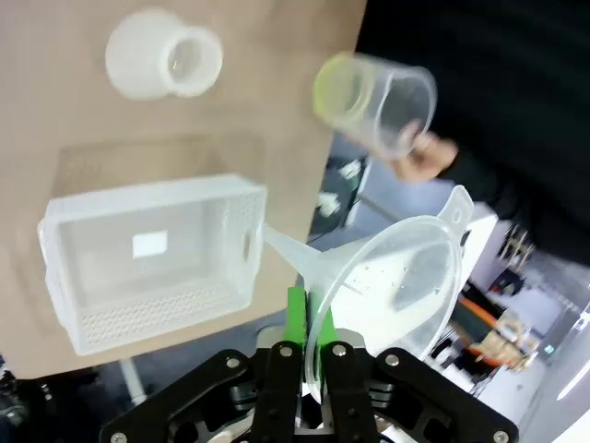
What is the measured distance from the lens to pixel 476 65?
38.7cm

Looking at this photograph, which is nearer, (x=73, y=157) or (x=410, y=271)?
(x=410, y=271)

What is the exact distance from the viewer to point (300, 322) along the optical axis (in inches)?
4.75

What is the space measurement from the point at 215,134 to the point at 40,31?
26.7cm

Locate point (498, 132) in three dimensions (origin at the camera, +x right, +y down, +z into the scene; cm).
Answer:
(28.8, -13.4, 40.4)

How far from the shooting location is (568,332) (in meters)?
4.30

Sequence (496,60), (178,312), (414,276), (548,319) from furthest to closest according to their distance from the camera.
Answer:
(548,319) → (178,312) → (496,60) → (414,276)

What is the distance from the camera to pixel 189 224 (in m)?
0.47

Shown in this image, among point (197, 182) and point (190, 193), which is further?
point (197, 182)

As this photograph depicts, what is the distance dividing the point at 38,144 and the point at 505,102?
593mm

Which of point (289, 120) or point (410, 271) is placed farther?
point (289, 120)

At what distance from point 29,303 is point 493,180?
713 millimetres

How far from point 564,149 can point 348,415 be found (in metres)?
0.45

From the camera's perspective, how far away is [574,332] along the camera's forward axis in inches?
163.01

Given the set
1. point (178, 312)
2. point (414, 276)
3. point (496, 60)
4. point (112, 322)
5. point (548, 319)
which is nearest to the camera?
point (414, 276)

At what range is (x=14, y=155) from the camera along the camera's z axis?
10.75 inches

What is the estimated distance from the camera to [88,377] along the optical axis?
138.8cm

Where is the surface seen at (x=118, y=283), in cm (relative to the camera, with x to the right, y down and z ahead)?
(-26.5, 8.5, 44.1)

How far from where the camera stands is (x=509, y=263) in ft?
21.01

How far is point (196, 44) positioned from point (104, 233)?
0.982 feet

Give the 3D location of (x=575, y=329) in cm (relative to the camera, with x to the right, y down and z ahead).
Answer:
(485.1, 178.8, 412.7)

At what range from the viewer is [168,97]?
1.187ft

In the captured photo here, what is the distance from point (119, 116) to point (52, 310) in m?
0.30
